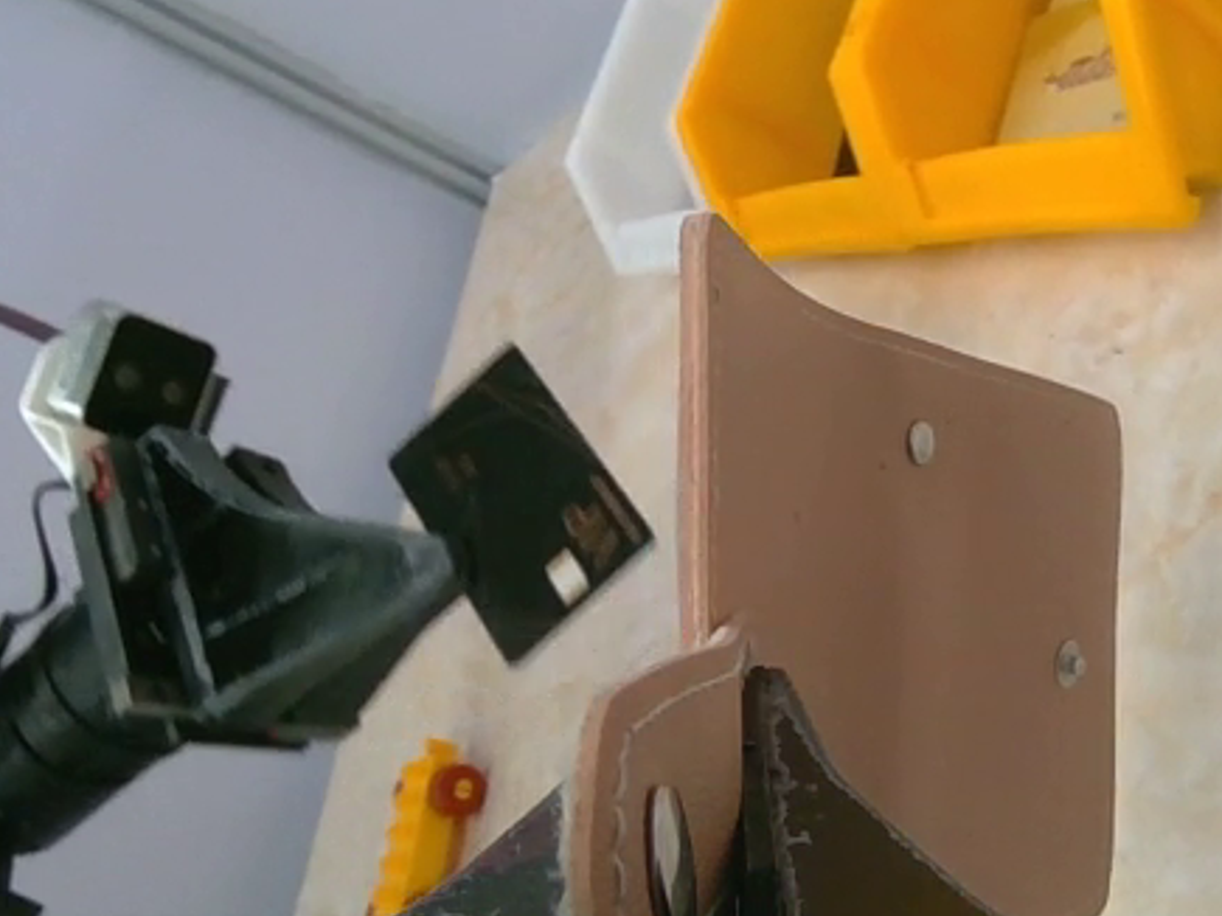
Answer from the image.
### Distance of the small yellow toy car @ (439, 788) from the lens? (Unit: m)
Depth: 0.620 metres.

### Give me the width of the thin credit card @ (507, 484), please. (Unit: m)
I'd estimate 0.048 metres.

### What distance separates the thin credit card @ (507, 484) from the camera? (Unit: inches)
13.3 inches or so.

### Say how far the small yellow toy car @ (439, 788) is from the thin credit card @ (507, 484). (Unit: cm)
Looks like 33.0 centimetres.

